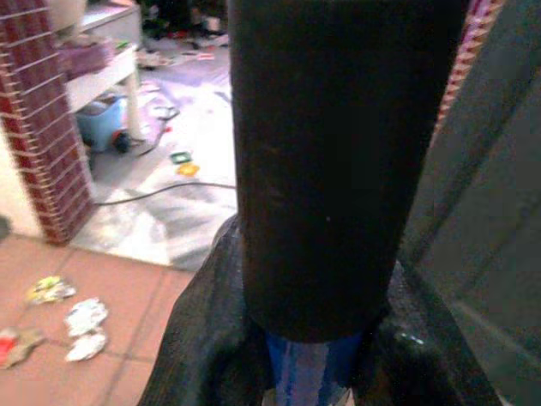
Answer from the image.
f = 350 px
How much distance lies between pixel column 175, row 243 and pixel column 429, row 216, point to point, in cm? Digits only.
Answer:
73.5
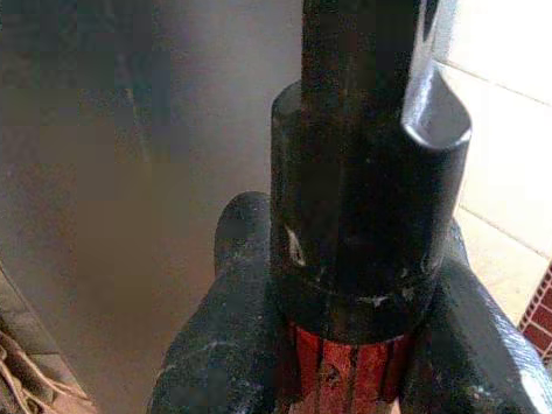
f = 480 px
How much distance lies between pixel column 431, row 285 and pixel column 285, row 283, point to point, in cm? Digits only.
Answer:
2.0
